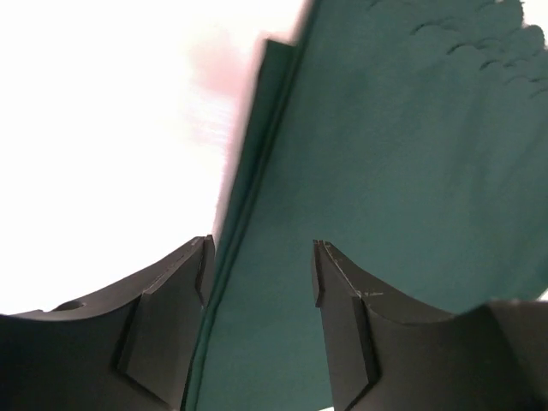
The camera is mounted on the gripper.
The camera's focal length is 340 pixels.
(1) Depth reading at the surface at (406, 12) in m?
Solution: 0.174m
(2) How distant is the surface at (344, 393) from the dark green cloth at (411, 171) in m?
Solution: 0.176m
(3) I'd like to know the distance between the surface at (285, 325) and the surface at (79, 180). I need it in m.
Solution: 0.171m
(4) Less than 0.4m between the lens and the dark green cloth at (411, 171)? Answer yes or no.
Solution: yes
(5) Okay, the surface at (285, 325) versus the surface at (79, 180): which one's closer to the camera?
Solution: the surface at (79, 180)
